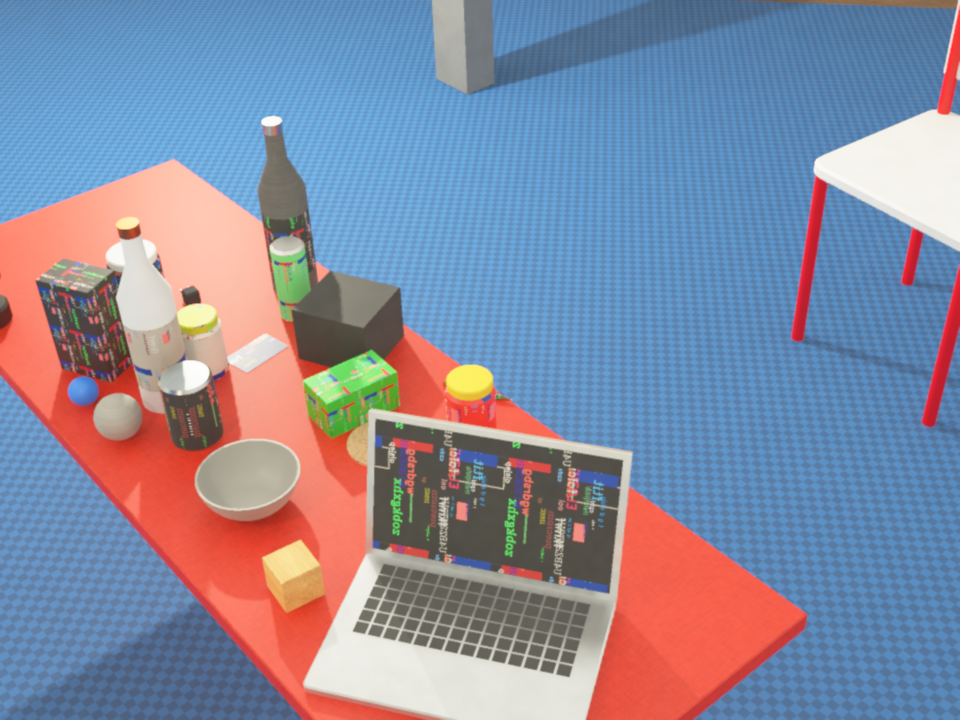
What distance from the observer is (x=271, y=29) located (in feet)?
14.620

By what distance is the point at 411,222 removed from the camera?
3382 mm

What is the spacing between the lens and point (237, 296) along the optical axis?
206.3 cm

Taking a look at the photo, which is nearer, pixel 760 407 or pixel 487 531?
pixel 487 531

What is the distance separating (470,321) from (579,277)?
0.326 m

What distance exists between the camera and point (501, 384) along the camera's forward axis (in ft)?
9.240

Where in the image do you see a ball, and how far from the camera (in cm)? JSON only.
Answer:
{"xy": [118, 416], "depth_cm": 174.2}

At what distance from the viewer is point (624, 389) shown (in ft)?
9.148

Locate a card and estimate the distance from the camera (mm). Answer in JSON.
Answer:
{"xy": [256, 353], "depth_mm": 1936}

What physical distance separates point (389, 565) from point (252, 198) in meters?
2.143

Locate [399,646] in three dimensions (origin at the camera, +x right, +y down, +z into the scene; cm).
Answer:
(-9.4, 33.4, 145.9)

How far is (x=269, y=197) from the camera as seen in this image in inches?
76.49

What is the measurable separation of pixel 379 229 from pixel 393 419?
191.1 centimetres

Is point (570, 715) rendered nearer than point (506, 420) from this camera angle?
Yes

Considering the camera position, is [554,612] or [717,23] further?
[717,23]

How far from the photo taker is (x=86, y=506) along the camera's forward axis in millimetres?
2545

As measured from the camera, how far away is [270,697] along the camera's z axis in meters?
2.155

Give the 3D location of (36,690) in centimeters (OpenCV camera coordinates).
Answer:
(-77.4, 57.7, 218.2)

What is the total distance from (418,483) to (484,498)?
0.084 m
